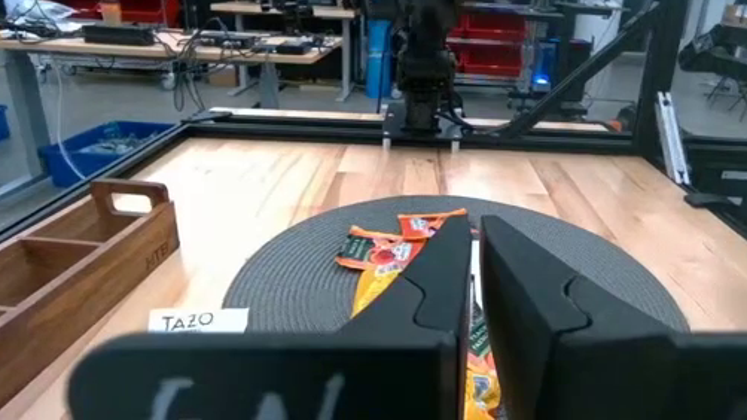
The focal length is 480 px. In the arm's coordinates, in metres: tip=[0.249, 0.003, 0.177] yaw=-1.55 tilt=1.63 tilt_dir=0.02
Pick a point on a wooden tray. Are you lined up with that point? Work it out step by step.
Wooden tray: at (46, 313)
Where the gripper would land if lowered vertically: below the picture
Gap right in the picture ≈ -0.248 m
Gap up in the picture ≈ 0.163 m
Picture right, in the arm's axes = (cos(yaw), sin(yaw)) = (cos(-1.55), sin(-1.55)) = (0.021, -1.000)
Picture up, in the arm's axes = (-sin(yaw), cos(yaw)) = (1.000, 0.021)
Move = gap right * picture right + gap up * picture up = -0.248 * (0.021, -1.000) + 0.163 * (1.000, 0.021) = (0.158, 0.251) m
Target = tip + move = (0.249, 0.003) + (0.158, 0.251) = (0.407, 0.254) m
Distance to move = sqrt(0.158^2 + 0.251^2) = 0.297 m
Lined up (within 0.02 m)? 0.297 >= 0.02, so no
